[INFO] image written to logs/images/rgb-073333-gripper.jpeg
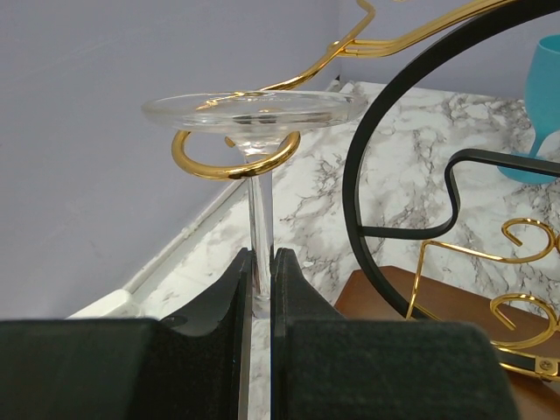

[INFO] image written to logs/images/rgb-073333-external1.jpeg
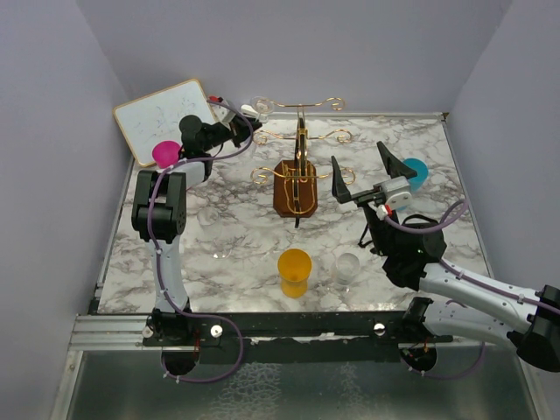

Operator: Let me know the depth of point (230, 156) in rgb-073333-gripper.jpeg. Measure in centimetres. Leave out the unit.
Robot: 53
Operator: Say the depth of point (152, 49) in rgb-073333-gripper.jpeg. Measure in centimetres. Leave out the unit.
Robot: 36
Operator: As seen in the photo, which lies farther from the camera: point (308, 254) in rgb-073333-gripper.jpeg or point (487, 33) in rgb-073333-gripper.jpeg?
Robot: point (308, 254) in rgb-073333-gripper.jpeg
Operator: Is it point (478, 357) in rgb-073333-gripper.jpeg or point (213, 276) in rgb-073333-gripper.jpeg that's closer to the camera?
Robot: point (478, 357) in rgb-073333-gripper.jpeg
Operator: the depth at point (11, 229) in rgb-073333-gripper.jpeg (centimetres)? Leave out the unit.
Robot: 29
